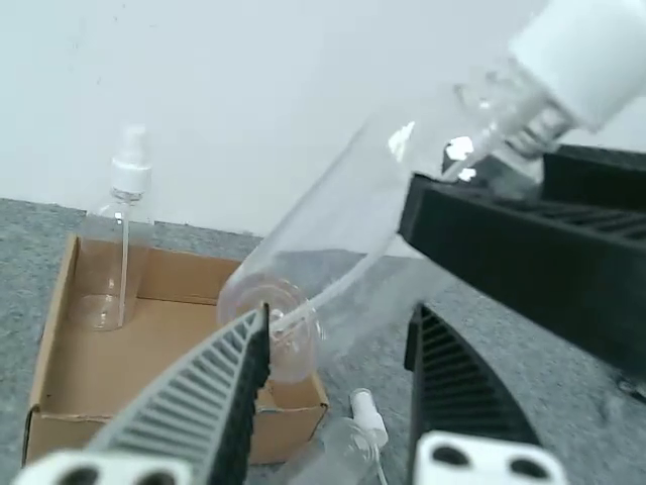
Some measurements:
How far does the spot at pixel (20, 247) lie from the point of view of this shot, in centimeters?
39 centimeters
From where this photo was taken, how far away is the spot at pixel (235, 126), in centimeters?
48 centimeters
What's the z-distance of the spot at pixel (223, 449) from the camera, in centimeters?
8 centimeters
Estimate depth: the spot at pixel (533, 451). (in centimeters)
7 centimeters
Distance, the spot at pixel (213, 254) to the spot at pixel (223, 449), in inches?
16 inches
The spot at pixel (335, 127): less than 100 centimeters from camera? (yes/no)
yes
